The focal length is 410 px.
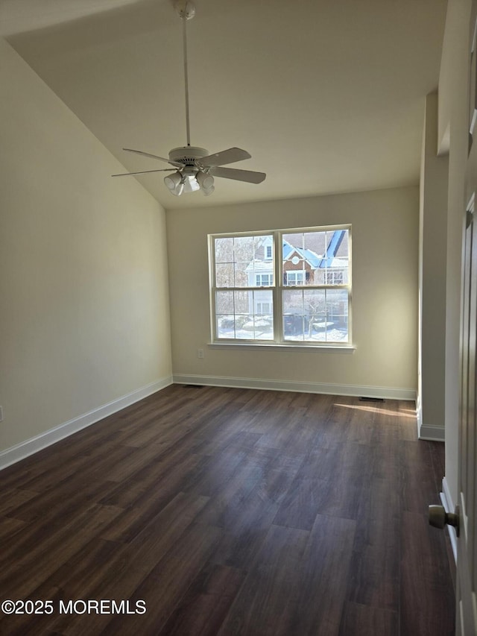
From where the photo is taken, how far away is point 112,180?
4566 mm

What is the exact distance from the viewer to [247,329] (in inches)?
219

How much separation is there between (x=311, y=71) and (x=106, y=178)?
2.36m

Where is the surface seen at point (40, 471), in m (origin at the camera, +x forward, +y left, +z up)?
(3.21, 1.54, -1.19)

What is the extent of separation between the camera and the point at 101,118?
3.96 meters

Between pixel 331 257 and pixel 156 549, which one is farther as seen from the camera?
pixel 331 257

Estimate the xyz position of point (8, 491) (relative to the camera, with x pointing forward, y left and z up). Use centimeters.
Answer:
(289, 161, -121)

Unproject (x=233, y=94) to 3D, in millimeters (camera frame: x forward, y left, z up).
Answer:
(3543, 42, 1917)

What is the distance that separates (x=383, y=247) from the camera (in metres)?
4.77

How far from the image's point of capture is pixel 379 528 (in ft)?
7.75

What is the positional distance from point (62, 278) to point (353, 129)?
3065mm

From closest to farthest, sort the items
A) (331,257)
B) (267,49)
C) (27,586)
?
1. (27,586)
2. (267,49)
3. (331,257)

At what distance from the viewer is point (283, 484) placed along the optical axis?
9.52 feet

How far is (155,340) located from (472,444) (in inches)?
196

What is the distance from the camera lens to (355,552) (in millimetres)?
2166

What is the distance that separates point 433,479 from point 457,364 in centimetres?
123

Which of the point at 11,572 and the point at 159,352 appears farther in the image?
the point at 159,352

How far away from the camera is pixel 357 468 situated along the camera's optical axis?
3119 millimetres

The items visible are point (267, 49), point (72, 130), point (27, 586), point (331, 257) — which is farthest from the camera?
point (331, 257)

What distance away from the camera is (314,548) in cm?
220

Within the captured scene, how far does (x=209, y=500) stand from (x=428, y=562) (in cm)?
130

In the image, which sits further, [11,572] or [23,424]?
[23,424]

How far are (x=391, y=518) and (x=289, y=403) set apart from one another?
2369 mm
